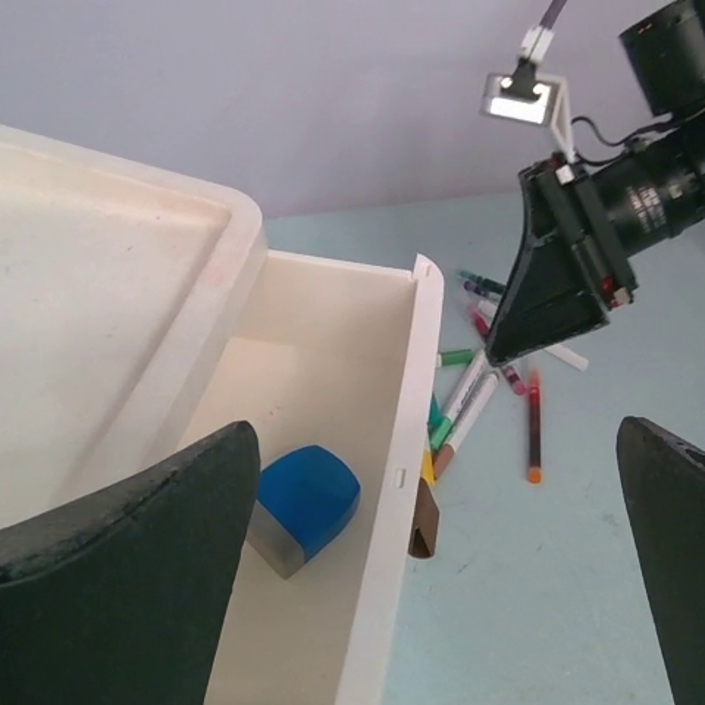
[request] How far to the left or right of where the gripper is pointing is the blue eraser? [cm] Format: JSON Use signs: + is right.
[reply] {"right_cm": -5.8}
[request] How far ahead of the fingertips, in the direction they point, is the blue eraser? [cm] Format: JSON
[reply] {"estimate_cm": 4.4}
